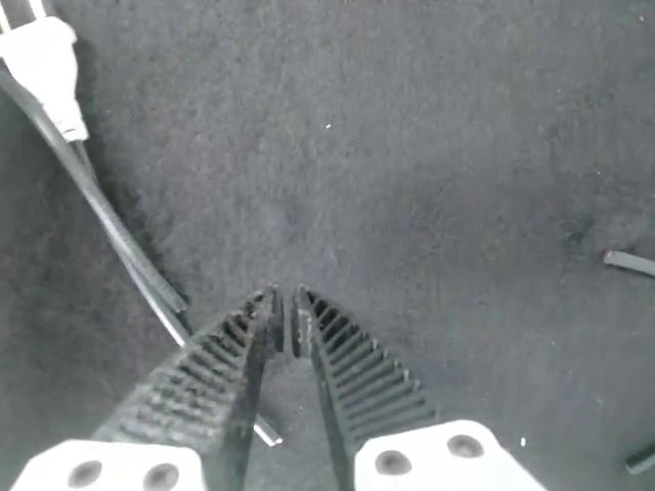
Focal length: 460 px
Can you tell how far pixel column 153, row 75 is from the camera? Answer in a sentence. The camera sees pixel column 153, row 75 at a depth of 16.0 cm.
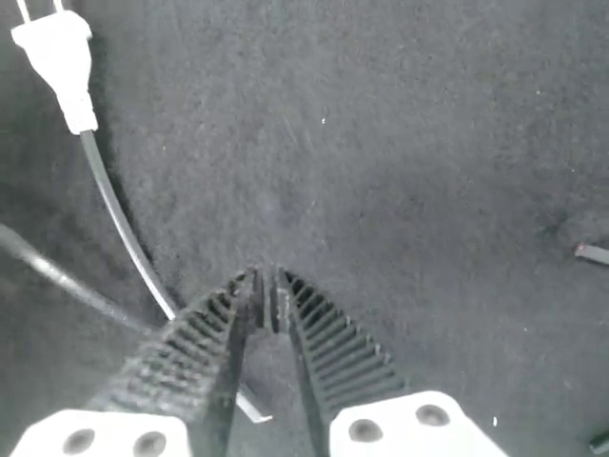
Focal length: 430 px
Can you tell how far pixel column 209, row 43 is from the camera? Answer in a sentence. The camera sees pixel column 209, row 43 at a depth of 15.8 cm.
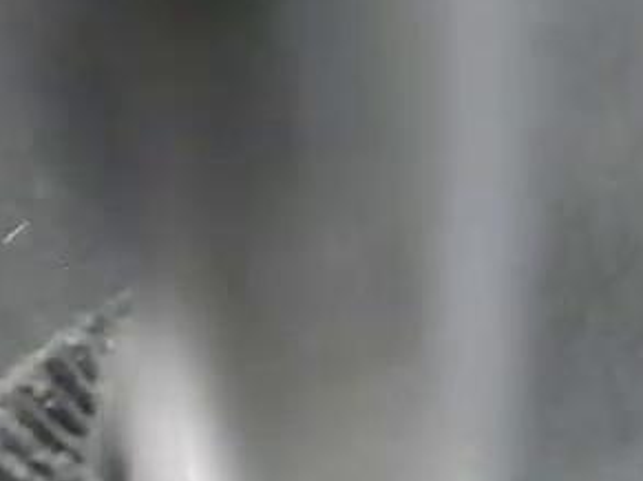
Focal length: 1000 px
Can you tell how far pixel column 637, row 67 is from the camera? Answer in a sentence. The camera sees pixel column 637, row 67 at a depth of 17.5 cm.
